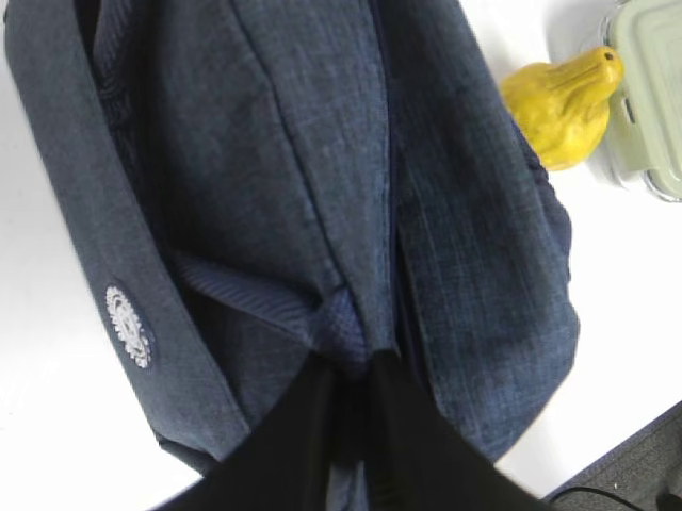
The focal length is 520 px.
| pixel of the pear | (559, 101) |
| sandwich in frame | No |
| far object the spot at pixel (335, 367) vs the spot at pixel (553, 440) | spot at pixel (553, 440) |
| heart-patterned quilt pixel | Not in frame |
| estimated depth of the spot at pixel (0, 160) (mm) | 257 |
